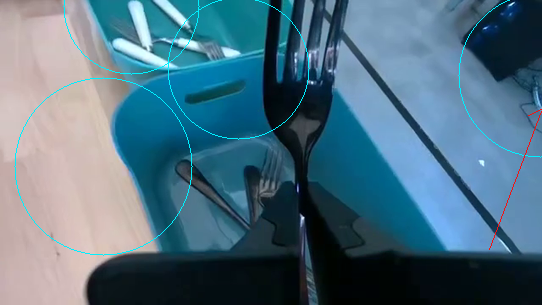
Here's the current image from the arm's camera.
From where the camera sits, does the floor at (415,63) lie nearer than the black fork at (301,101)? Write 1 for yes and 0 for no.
0
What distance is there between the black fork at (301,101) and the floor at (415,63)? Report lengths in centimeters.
About 213.6 centimetres.
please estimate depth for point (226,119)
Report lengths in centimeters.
Depth: 28.5 centimetres.
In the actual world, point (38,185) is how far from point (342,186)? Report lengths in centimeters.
Straight line: 29.0 centimetres.
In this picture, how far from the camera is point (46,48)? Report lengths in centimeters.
Roughly 31.7 centimetres.
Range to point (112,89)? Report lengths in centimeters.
That's 31.6 centimetres.
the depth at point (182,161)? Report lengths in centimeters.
Around 29.2 centimetres.
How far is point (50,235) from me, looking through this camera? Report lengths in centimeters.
That's 24.0 centimetres.
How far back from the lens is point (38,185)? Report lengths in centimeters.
Roughly 25.4 centimetres from the viewpoint.
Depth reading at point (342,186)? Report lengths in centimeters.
About 28.3 centimetres.
